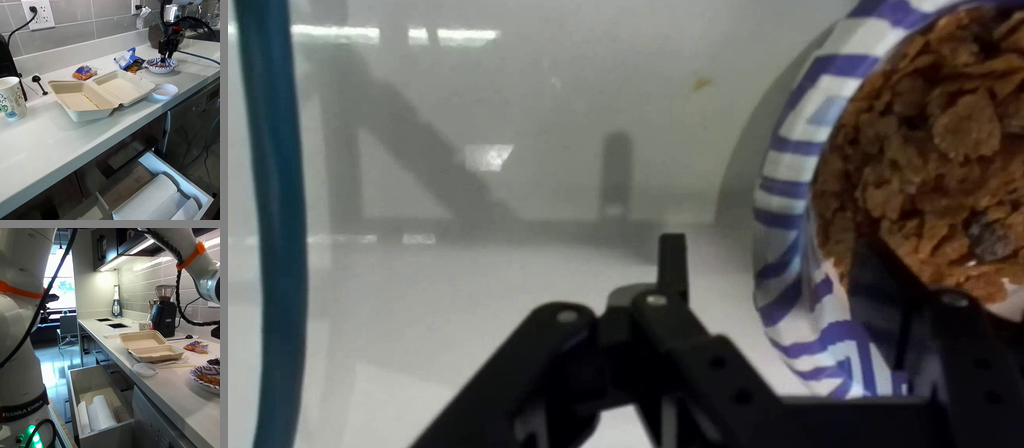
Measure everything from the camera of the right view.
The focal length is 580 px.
Estimate the camera's range to the bowl at pixel x=788, y=166.
A. 134 mm
B. 72 mm
A. 134 mm
distance camera the counter at pixel x=532, y=86
A. 110 mm
B. 77 mm
C. 158 mm
D. 54 mm
C. 158 mm
Give the 3D distance separating pixel x=856, y=206 and the counter at pixel x=532, y=86.
A. 144 mm
B. 99 mm
C. 211 mm
D. 68 mm
B. 99 mm
Please report the distance between the lens and pixel x=475, y=328.
A. 108 mm
B. 186 mm
C. 37 mm
D. 63 mm
B. 186 mm
How far does pixel x=788, y=309 sit from the bowl at pixel x=788, y=166?
A. 68 mm
B. 38 mm
B. 38 mm
Say whether pixel x=1013, y=80 is located less than 320 mm from the camera that shot this.
A. No
B. Yes
B. Yes
Estimate the camera's range to pixel x=942, y=272.
A. 169 mm
B. 327 mm
C. 1234 mm
D. 636 mm
A. 169 mm
